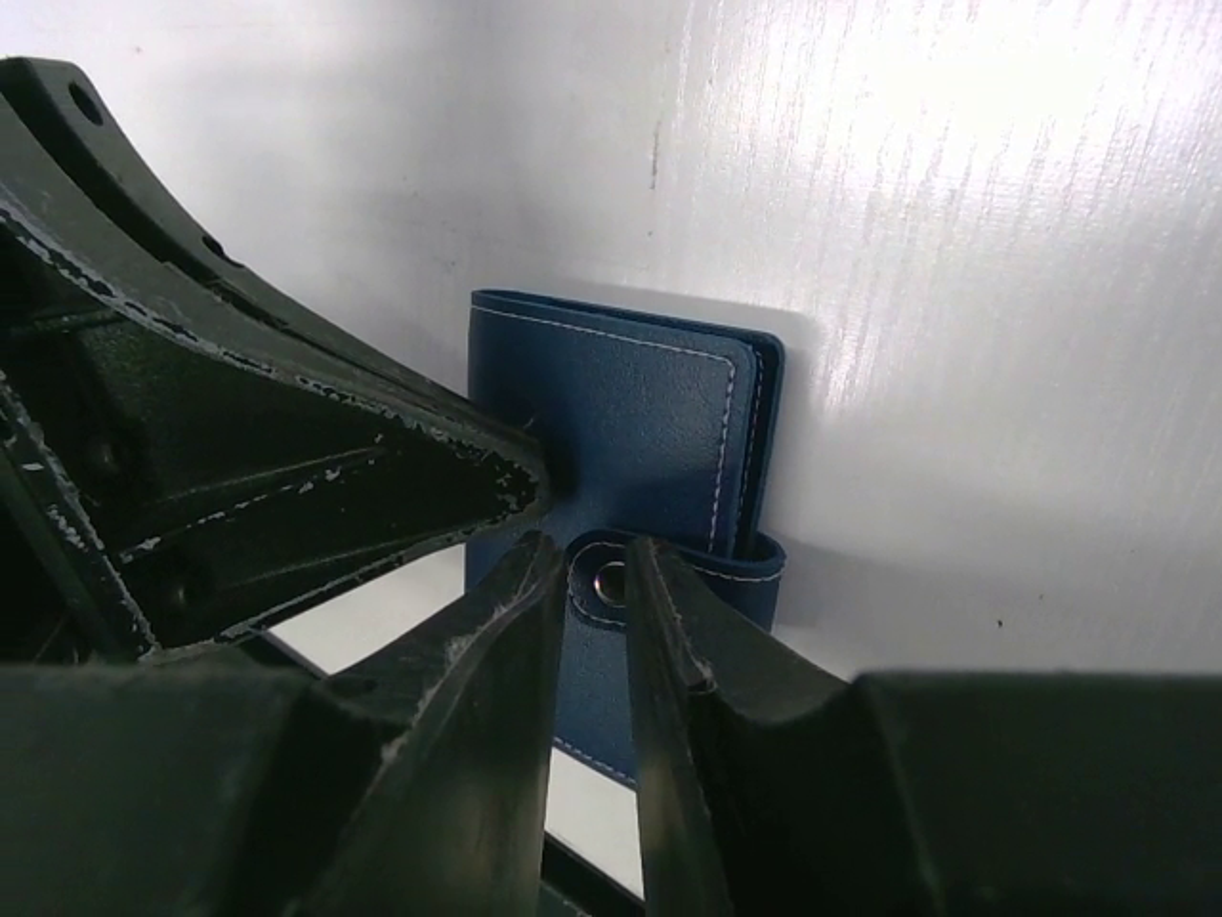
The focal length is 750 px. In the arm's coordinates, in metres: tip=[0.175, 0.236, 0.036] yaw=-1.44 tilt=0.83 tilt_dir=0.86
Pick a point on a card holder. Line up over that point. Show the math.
Card holder: pixel (652, 409)
Where the gripper would land: (671, 504)
Gap right in the picture ≈ 0.004 m
Gap up in the picture ≈ 0.026 m
Picture right, in the arm's axes = (cos(yaw), sin(yaw)) = (cos(-1.44), sin(-1.44)) = (0.130, -0.991)
Picture up, in the arm's axes = (-sin(yaw), cos(yaw)) = (0.991, 0.130)
Move = gap right × picture right + gap up × picture up = 0.004 × (0.130, -0.991) + 0.026 × (0.991, 0.130) = (0.026, -0.001) m
Goal = tip + move = (0.175, 0.236) + (0.026, -0.001) = (0.201, 0.235) m
Length of the move = √(0.026² + (-0.001)²) = 0.026 m
Lined up before moving (within 0.02 m)? 0.026 ≥ 0.02, so no
